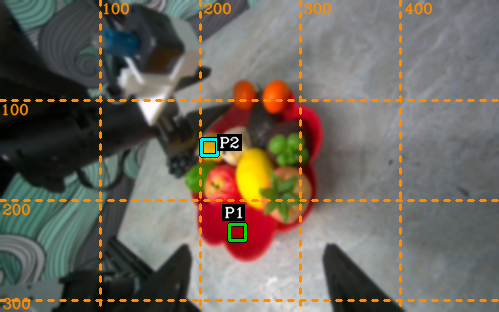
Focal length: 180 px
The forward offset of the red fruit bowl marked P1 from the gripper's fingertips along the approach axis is 0.13 m.
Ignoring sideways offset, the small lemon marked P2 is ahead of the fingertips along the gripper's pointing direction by 0.23 m.
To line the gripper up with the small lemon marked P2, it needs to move 0.09 m left.
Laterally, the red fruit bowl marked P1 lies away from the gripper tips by 0.03 m left.
